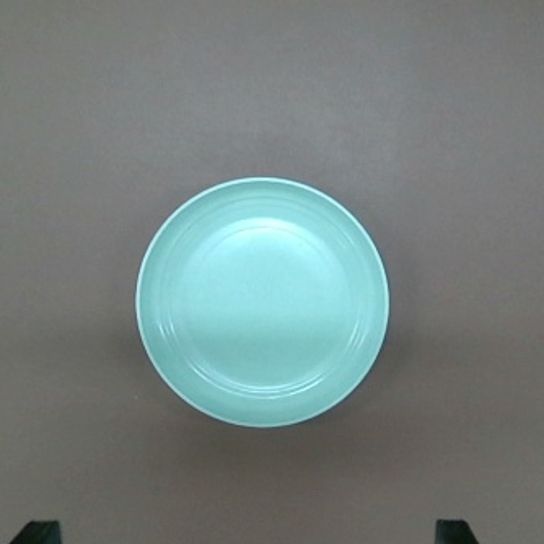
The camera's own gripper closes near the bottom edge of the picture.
The forward distance from the fingertips along the approach axis to the empty green plate at 264,303 is 13.9in.
In the camera picture, the vertical way to aim at the empty green plate at 264,303 is up.
